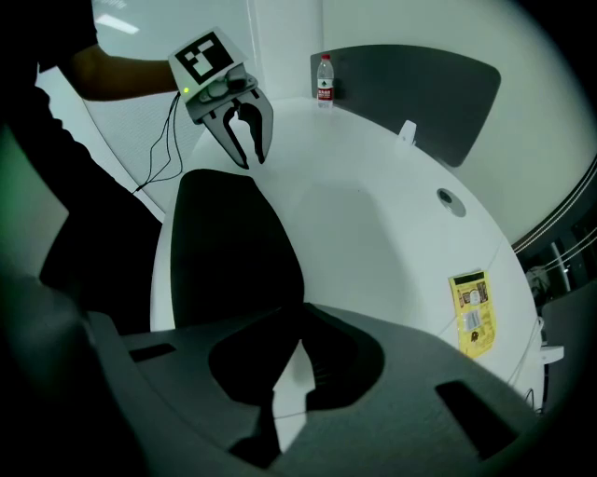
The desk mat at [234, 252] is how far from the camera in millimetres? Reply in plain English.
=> Roughly 141 mm.
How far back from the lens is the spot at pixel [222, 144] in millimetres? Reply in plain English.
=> 168 mm.
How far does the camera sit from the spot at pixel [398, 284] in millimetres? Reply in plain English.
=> Approximately 119 mm.
